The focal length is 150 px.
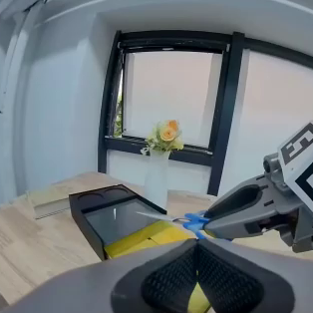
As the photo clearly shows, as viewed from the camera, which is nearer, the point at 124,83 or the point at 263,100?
the point at 263,100

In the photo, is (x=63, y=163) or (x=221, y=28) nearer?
(x=221, y=28)

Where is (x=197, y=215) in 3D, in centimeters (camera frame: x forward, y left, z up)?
(21.4, -6.1, -9.2)

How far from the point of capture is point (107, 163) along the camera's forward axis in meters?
1.343

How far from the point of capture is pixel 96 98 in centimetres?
111.8

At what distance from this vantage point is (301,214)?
0.324 feet

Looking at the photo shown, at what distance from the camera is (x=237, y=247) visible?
7.9 cm

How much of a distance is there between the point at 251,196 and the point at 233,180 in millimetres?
895

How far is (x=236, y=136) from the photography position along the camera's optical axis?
0.939 meters

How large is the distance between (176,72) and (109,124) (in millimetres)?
653

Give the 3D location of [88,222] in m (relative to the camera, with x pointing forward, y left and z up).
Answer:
(0.350, 0.173, -0.158)

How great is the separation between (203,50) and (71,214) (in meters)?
1.190

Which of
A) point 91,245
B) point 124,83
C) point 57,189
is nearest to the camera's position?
point 91,245

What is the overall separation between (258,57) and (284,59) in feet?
0.673

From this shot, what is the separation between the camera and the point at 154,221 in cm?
41.0

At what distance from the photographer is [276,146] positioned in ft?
2.771

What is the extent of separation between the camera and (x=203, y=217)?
20.8 cm

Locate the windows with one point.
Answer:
(173,107)
